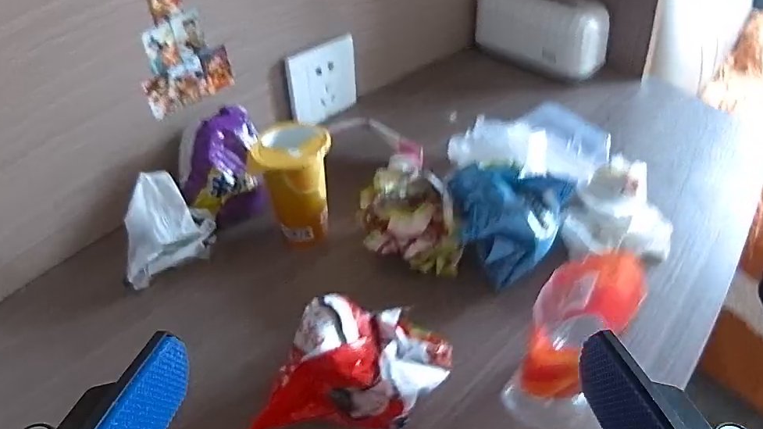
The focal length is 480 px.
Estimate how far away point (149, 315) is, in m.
0.33
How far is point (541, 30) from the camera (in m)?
0.55
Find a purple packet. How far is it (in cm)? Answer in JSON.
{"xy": [219, 183], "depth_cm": 37.5}
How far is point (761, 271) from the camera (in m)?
0.70
